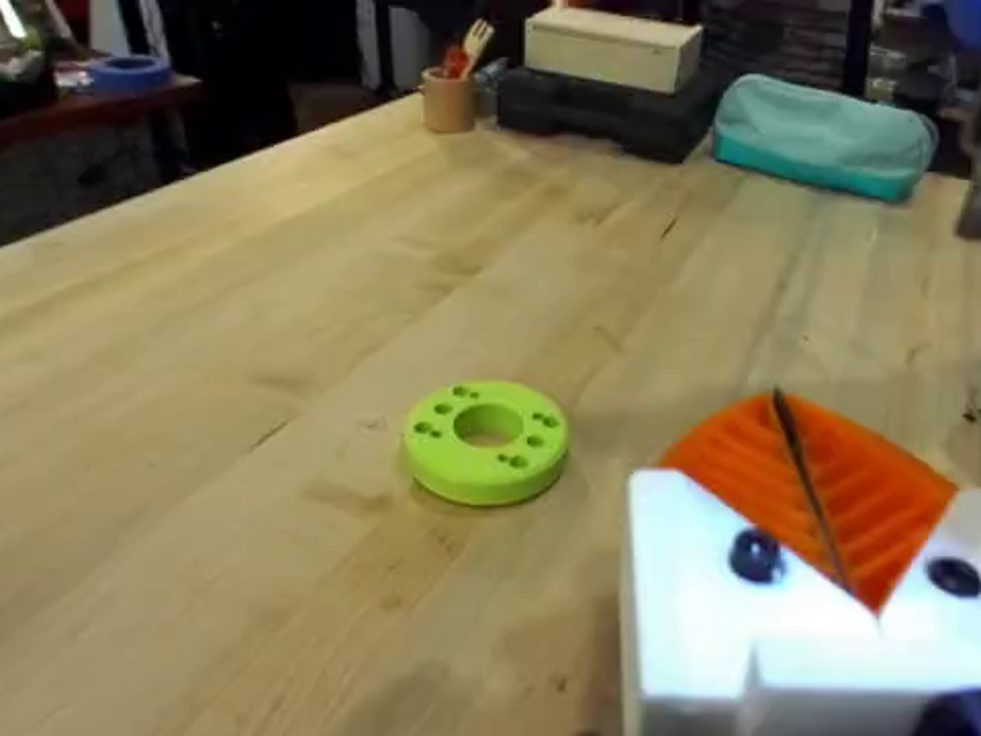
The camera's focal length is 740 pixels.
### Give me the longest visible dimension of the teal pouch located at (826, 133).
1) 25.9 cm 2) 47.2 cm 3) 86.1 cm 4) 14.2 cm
1

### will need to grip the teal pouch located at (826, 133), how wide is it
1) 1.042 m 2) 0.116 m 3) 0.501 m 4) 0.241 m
2

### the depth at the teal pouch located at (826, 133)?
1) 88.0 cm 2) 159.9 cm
1

